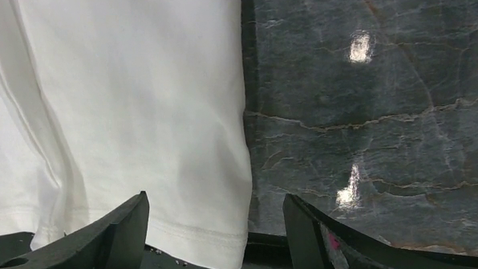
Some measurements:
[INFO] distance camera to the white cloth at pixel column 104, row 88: 6.6 inches
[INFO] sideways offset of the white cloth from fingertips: 2.3 inches left
